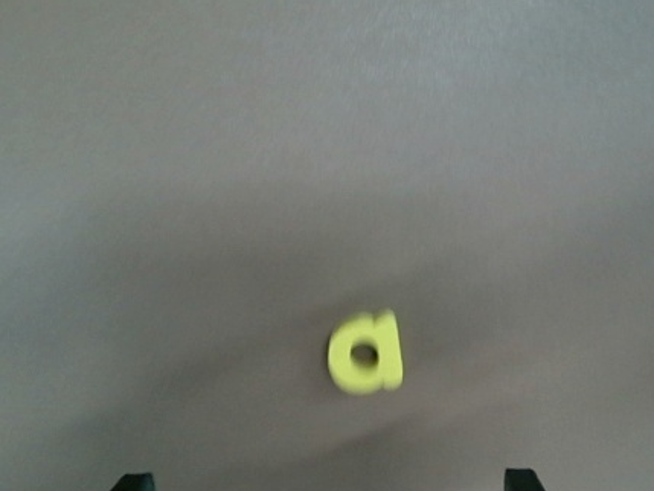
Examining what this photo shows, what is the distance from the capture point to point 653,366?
0.21 metres

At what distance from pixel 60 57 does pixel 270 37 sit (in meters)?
0.07

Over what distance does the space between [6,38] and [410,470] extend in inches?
7.83

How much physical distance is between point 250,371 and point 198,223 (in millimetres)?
55

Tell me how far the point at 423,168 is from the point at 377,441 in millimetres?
102

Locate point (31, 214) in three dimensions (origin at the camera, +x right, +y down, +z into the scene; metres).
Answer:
(-0.096, -0.010, 0.199)

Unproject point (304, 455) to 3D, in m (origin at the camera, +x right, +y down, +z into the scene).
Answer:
(-0.008, 0.078, 0.217)

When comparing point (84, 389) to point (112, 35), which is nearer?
point (112, 35)

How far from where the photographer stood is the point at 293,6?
187mm

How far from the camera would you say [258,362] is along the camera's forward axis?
21.0 centimetres

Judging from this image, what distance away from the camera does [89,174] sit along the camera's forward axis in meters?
0.20

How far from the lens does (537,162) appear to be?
19.8 centimetres

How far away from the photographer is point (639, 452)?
221 millimetres

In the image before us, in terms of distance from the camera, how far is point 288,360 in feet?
0.69

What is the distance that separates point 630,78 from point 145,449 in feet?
0.70

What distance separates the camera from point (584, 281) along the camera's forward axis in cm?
20.7

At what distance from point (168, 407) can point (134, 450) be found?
2.1 cm

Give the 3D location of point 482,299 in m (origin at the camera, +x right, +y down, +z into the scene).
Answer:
(0.056, 0.019, 0.208)

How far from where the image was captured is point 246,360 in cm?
21.0

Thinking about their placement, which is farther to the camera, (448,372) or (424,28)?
(448,372)
